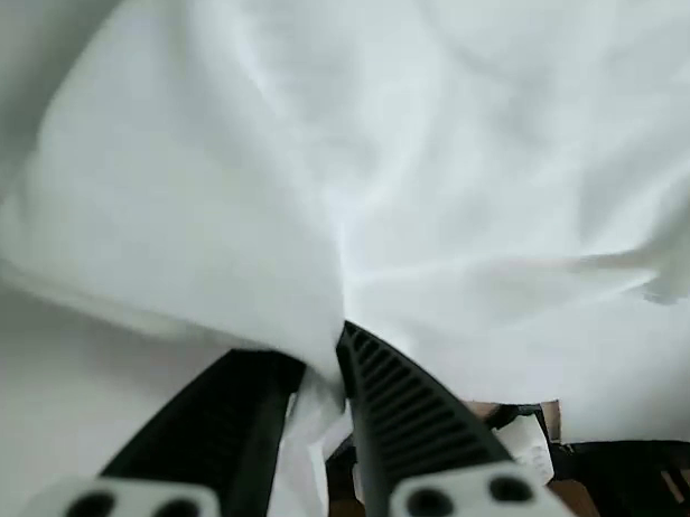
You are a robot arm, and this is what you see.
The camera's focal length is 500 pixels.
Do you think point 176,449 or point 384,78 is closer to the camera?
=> point 176,449
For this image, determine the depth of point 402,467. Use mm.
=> roughly 92 mm
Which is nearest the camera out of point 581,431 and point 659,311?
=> point 659,311
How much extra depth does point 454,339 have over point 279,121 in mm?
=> roughly 84 mm
